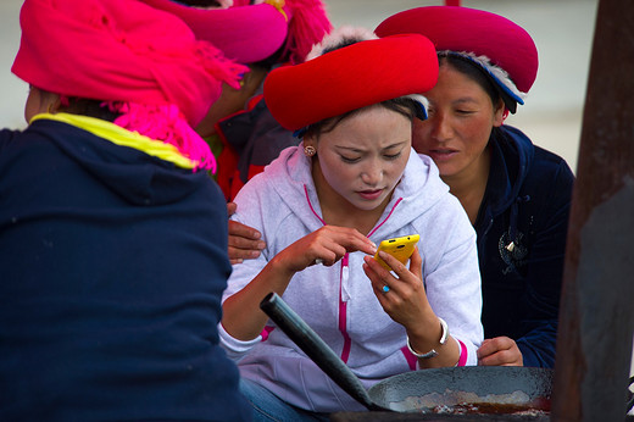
The longest measurement of the red hat at pixel x=350, y=79 is around 0.26 m.
The segment joining the black metal pan at pixel x=426, y=381 and the red hat at pixel x=350, y=79 has a length of 0.46 m.
From the image, the width of the white beaded bracelet at pixel x=433, y=350 is estimated at 0.06 m.
